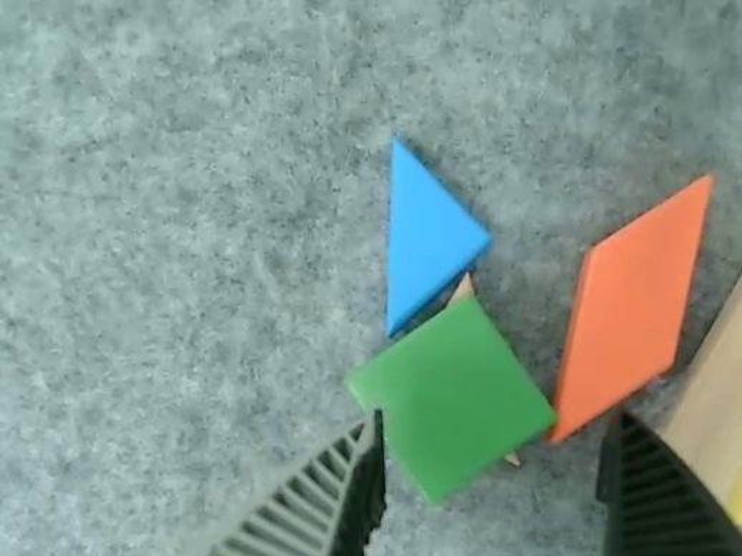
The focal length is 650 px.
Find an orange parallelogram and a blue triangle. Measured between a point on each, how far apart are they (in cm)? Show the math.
Orange parallelogram: at (635, 304), depth ~ 14.2 cm
Blue triangle: at (427, 234), depth ~ 13.9 cm
Gap in the image plane ~ 4.8 cm
Depth gap = 14.2 - 13.9 = 0.3 cm
Straight-line distance = sqrt(gap in the image plane**2 + depth gap**2) = sqrt(4.8**2 + 0.3**2) = 4.8 cm
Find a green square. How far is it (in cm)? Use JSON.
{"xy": [450, 397], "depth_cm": 13.3}
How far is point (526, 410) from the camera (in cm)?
13.3
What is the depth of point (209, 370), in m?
0.146
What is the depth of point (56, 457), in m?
0.145
